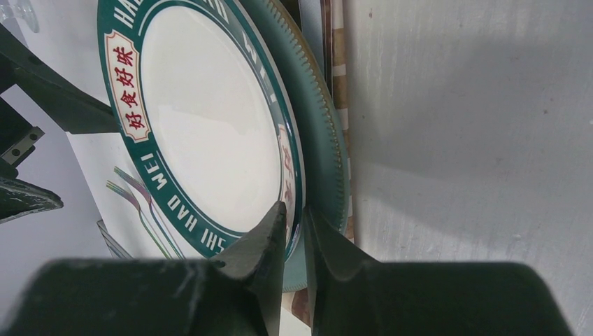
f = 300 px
Input: How far away does point (18, 188) sit from the point where this was shot? I need it in millimetres. Number only.
Output: 196
Input: For this image, is point (329, 112) less than 200 mm away from the camera?
Output: yep
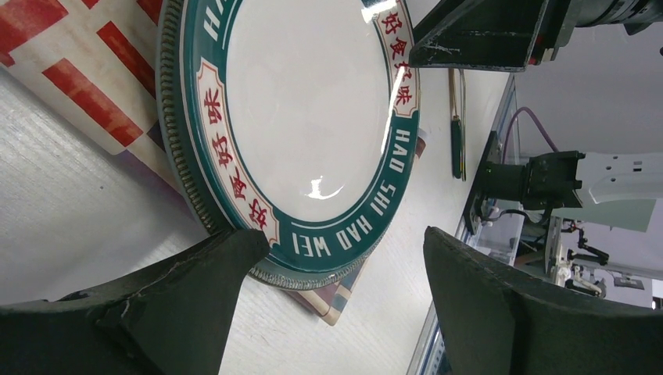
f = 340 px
Input: How far away does point (327, 32) sit from the point where this was shot? I need it in millimetres. Number only.
Output: 204
Input: For this image, is point (304, 203) less than 81 mm away from the camera?
Output: nope
